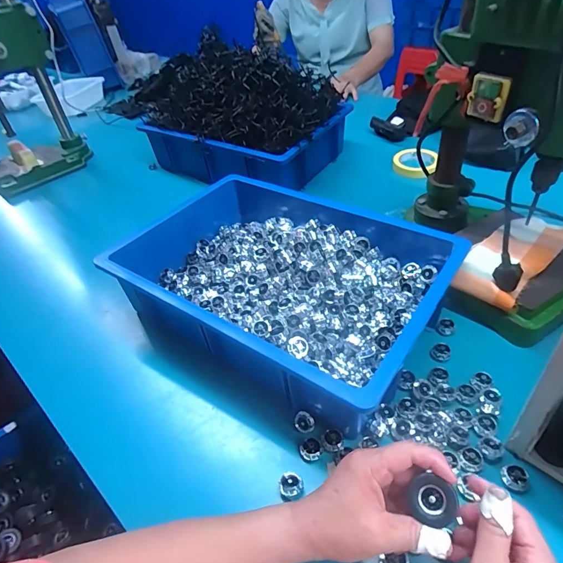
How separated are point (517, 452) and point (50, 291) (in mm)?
1438

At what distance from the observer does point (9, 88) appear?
2174 mm

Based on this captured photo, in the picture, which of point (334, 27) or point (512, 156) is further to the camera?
point (334, 27)

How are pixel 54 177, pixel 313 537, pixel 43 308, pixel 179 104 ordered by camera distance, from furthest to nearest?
pixel 43 308
pixel 54 177
pixel 179 104
pixel 313 537

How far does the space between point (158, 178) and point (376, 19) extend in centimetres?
102.0

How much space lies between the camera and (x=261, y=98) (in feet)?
2.724

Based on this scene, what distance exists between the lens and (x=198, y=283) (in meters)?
0.641

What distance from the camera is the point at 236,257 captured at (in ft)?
2.149

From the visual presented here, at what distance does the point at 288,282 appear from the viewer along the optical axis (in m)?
0.578

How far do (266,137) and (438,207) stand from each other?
0.373m

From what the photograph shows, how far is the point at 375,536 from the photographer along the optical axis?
0.967ft

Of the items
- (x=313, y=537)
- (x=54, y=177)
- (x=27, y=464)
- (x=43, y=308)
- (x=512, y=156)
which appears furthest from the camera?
(x=43, y=308)

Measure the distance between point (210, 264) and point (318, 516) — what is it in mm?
436

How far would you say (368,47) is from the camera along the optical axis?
153.2cm

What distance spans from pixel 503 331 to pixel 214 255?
45.2 centimetres

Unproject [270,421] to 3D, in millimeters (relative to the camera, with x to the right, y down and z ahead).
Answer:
(-13, 171, 481)

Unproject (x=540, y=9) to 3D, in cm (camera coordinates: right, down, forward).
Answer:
(27.2, -28.5, 41.4)

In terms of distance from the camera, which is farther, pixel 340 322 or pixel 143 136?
pixel 143 136

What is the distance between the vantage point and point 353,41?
1.502 m

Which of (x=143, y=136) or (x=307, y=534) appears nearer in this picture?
(x=307, y=534)

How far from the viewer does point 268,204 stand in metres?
0.736

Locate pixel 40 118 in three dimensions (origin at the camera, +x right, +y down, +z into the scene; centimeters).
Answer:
(-124.4, -84.4, 206.4)

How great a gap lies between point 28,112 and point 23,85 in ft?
0.455
